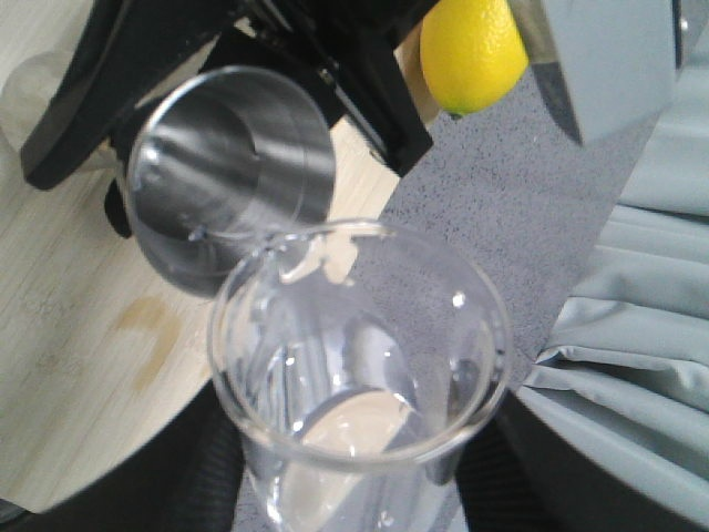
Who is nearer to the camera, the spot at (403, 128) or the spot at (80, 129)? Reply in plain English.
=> Measured from the camera, the closer of the spot at (403, 128) and the spot at (80, 129) is the spot at (80, 129).
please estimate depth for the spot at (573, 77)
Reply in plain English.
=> Seen from the camera, the spot at (573, 77) lies at a depth of 4 inches.
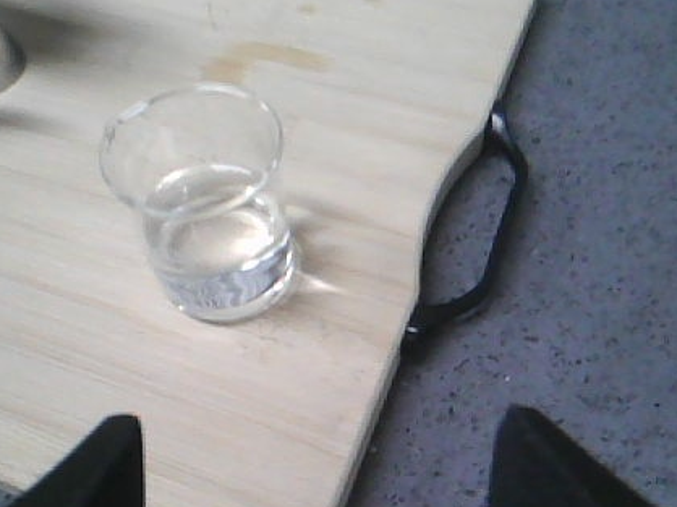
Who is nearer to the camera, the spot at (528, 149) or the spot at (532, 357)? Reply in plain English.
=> Measured from the camera, the closer of the spot at (528, 149) and the spot at (532, 357) is the spot at (532, 357).
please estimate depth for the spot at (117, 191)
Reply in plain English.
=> Seen from the camera, the spot at (117, 191) lies at a depth of 8 inches.
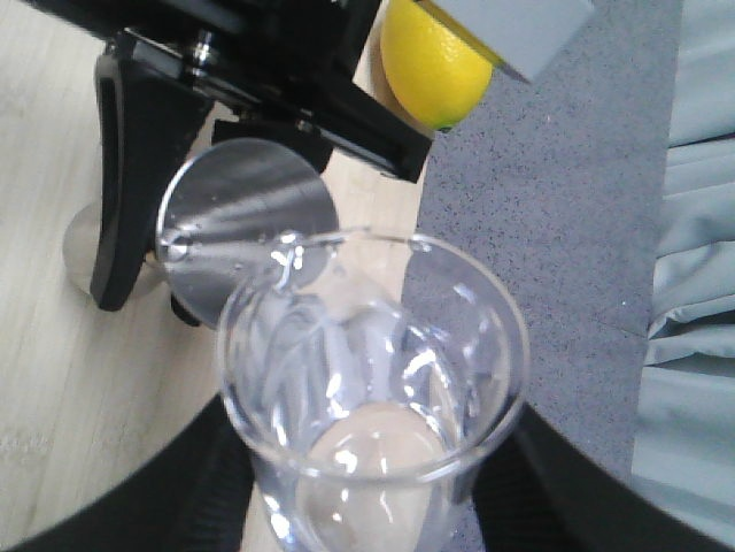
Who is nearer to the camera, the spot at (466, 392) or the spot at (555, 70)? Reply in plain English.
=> Measured from the camera, the closer of the spot at (466, 392) and the spot at (555, 70) is the spot at (466, 392).
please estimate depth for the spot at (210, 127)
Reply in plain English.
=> Seen from the camera, the spot at (210, 127) lies at a depth of 10 inches.
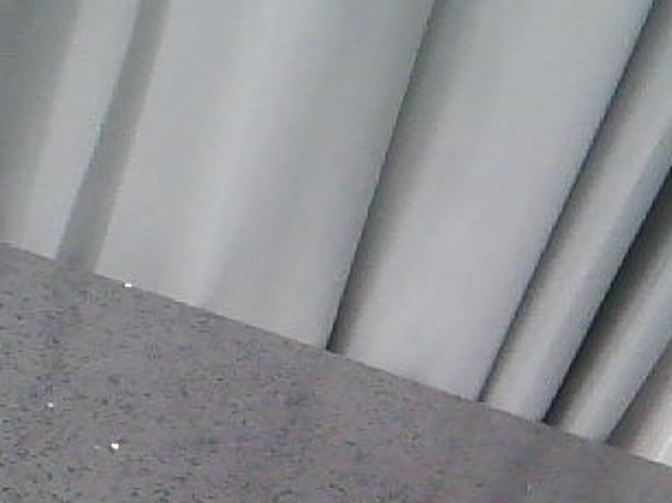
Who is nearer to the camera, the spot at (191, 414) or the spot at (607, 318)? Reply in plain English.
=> Measured from the camera, the closer of the spot at (191, 414) and the spot at (607, 318) is the spot at (191, 414).
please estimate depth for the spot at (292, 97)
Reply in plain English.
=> Seen from the camera, the spot at (292, 97) lies at a depth of 25 inches.
